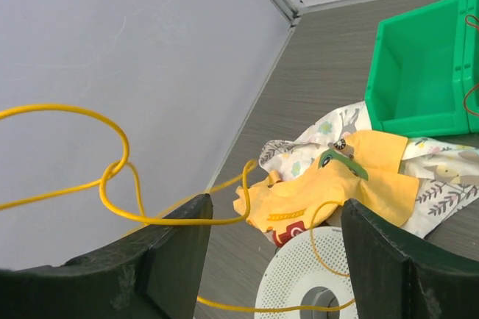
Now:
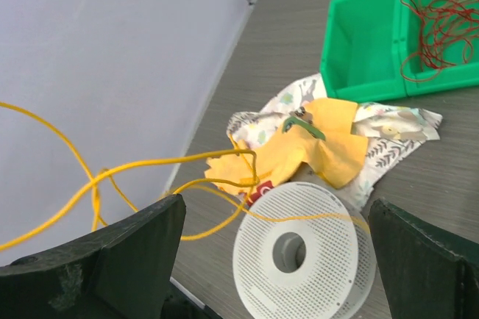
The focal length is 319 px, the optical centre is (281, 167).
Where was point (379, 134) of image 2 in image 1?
[433, 175]
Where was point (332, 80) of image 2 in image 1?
[378, 110]
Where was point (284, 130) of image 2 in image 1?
[321, 164]
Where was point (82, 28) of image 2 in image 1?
[122, 50]
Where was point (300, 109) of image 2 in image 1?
[340, 142]
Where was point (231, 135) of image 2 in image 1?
[263, 164]
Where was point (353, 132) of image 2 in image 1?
[401, 171]
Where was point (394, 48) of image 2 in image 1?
[456, 76]
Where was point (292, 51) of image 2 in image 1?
[334, 76]
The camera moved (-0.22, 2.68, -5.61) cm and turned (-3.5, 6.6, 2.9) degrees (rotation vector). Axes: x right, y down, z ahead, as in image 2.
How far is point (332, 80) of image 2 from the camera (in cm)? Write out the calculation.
Match in image 1: (378, 110)
Lens distortion: small
Without the rotation = (378, 110) rotated by (3.5, -6.6, -2.9) degrees = (337, 88)
Parallax in y = 88 - 80 = 8 px, too small to triangulate
Estimated depth ~ 51.0 cm
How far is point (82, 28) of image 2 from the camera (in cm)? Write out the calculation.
Match in image 1: (122, 50)
Lens distortion: small
Without the rotation = (122, 50) rotated by (3.5, -6.6, -2.9) degrees = (61, 28)
Parallax in x = 61 - 82 = -21 px
Pixels from centre = 61 - 281 = -220 px
Depth = (focal length * move right - pixels from centre * move ahead) / parallax = (319 * (-0.22) - (-220) * (-5.61)) / (-21) = (-70.18 - 1234.2) / (-21) = -1304.38 / (-21) = 62.1 cm
